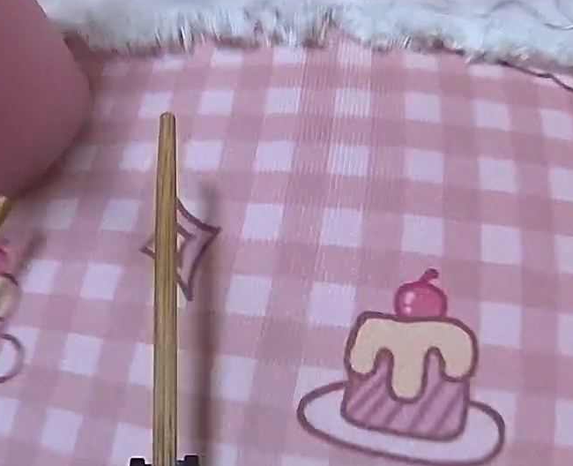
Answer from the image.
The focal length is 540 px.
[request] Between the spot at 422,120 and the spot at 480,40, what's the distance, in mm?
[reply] approx. 47 mm
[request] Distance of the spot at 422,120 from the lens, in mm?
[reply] approx. 178 mm
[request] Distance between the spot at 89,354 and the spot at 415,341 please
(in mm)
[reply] approx. 96 mm
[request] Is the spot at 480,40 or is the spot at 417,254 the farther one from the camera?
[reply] the spot at 480,40
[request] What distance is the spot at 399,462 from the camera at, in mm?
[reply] approx. 129 mm
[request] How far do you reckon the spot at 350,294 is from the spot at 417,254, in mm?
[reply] approx. 23 mm
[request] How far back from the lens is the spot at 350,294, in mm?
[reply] approx. 153 mm
